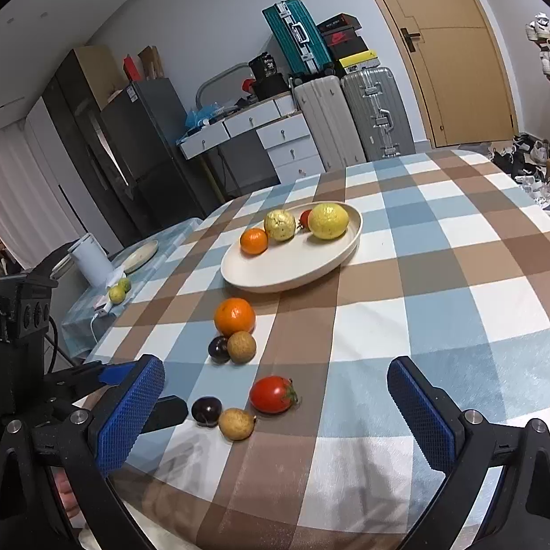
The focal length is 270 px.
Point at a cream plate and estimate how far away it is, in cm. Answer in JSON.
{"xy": [296, 262], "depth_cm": 35.3}
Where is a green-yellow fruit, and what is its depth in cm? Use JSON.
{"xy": [328, 220], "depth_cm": 33.5}
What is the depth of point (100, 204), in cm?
261.4
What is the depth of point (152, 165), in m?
2.158
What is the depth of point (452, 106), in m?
1.943
